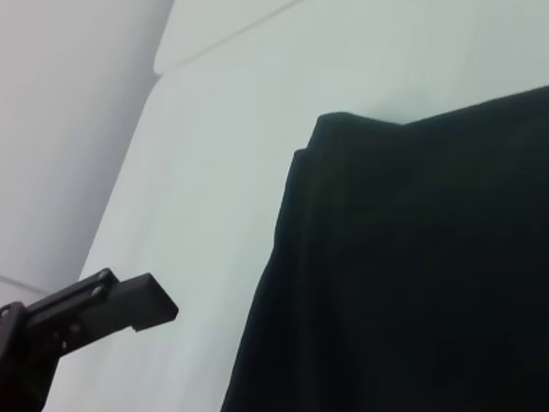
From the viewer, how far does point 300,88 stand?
56.8 cm

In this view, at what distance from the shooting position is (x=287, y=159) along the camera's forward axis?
544 mm

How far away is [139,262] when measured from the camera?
697 mm

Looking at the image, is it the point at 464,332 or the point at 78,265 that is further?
the point at 78,265

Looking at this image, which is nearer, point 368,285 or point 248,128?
point 368,285

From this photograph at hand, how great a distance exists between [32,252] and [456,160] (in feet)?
1.842

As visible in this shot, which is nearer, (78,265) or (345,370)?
(345,370)

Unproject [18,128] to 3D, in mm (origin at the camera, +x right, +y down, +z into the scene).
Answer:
(-237, -71, 848)

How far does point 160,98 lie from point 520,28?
0.475 m

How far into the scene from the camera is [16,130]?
0.847m

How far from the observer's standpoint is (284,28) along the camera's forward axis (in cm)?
62.9

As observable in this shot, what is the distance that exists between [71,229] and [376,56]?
1.524ft

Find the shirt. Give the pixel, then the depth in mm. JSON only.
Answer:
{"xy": [509, 345], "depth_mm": 310}

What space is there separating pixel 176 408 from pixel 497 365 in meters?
0.281

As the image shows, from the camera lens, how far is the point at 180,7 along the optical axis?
0.866m

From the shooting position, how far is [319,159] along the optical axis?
474 mm

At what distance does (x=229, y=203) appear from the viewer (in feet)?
1.950

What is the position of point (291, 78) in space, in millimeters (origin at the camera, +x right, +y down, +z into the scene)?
(12, -85, 586)
